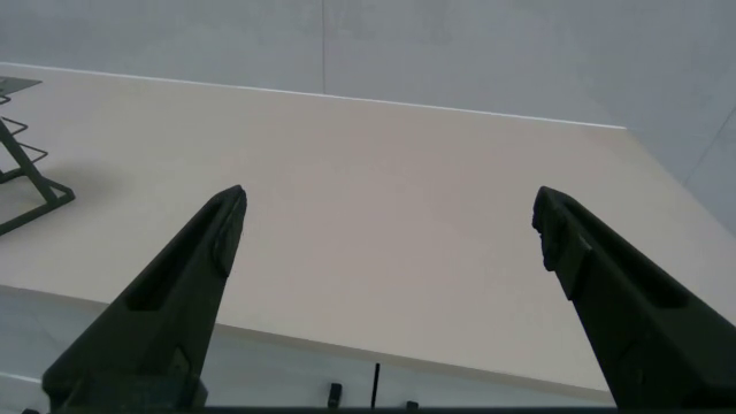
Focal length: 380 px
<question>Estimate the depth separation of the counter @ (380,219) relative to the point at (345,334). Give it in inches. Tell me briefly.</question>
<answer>The counter @ (380,219) is 4.3 inches farther back.</answer>
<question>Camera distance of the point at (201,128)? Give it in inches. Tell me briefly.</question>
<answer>22.9 inches from the camera.</answer>
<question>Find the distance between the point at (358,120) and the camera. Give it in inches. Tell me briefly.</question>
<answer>I'd say 25.5 inches.</answer>
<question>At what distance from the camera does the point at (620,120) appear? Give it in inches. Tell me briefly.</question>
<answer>I'd estimate 27.7 inches.</answer>
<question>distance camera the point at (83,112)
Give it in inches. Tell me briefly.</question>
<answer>Somewhere near 24.7 inches.</answer>
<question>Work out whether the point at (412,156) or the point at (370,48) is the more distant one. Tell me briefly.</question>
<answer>The point at (370,48), I'd say.</answer>
